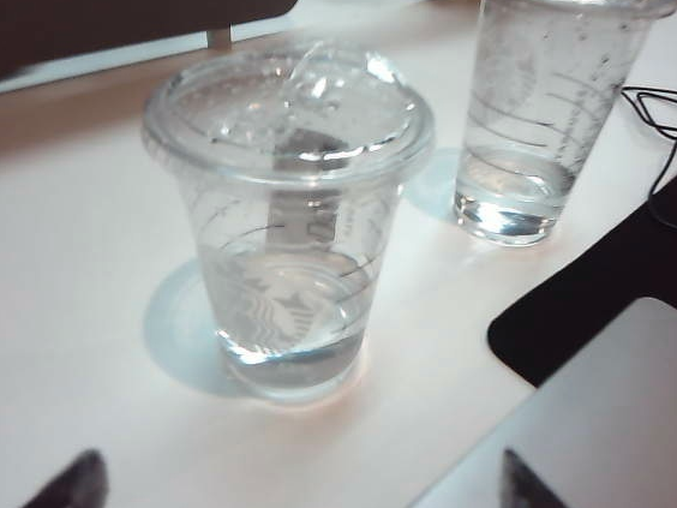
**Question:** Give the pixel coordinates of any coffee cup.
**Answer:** (287,215)

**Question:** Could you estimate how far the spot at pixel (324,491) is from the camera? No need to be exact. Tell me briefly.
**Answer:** It's 213 mm away.

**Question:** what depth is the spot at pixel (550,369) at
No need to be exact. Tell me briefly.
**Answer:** About 258 mm.

